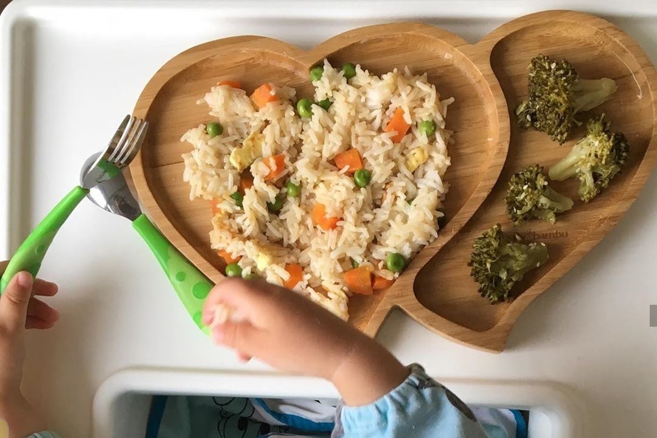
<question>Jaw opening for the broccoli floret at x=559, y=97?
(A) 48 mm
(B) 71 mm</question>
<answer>A</answer>
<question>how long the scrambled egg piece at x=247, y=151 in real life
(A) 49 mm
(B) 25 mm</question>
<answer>B</answer>
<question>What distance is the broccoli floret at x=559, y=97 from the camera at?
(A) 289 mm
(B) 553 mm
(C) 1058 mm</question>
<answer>B</answer>
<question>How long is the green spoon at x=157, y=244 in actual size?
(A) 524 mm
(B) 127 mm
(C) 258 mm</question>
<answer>B</answer>
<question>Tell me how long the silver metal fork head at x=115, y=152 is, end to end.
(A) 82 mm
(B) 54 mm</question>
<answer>B</answer>
